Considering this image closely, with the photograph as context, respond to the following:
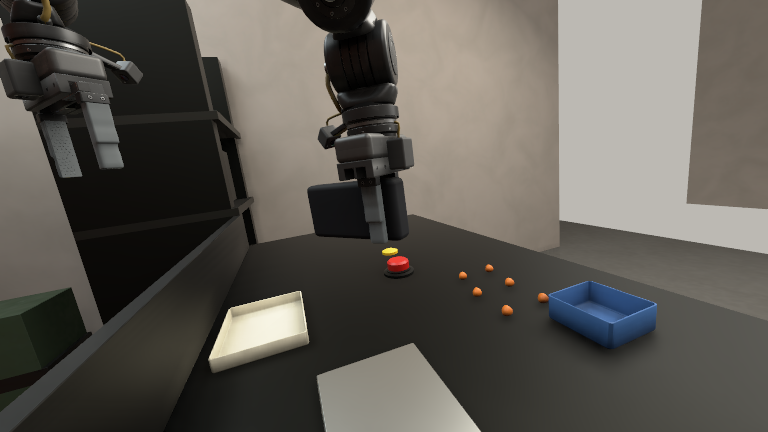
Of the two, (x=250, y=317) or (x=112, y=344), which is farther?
(x=250, y=317)

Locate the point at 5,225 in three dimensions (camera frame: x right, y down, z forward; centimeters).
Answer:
(-221.6, 5.6, 165.6)

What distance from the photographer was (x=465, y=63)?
2504 mm

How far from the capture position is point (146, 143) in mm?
1216

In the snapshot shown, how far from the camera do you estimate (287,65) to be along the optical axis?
2036 millimetres

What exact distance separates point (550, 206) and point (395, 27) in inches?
92.98

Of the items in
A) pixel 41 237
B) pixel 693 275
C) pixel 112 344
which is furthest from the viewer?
pixel 693 275

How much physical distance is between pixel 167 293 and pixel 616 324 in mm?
764

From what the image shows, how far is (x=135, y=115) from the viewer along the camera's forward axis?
119.1 cm

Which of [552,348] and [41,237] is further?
[41,237]

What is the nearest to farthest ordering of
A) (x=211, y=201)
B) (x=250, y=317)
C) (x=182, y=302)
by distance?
(x=182, y=302) → (x=250, y=317) → (x=211, y=201)

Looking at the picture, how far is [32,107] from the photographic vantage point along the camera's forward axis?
0.347 metres

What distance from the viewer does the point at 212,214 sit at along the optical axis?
52.59 inches

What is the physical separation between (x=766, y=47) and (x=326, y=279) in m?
5.823

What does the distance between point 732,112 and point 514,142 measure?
3.496 meters

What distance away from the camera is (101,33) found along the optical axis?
112.1 centimetres

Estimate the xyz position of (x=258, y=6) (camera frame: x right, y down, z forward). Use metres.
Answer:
(-0.856, -1.428, 1.929)

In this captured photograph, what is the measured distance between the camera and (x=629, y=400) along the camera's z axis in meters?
0.374

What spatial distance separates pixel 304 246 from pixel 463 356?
39.83 inches

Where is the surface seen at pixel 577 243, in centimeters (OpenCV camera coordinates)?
(220.9, 31.4, 323.0)

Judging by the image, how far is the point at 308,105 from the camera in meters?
2.119

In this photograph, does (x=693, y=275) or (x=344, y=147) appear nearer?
(x=344, y=147)

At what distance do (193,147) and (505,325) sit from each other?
141.2 cm
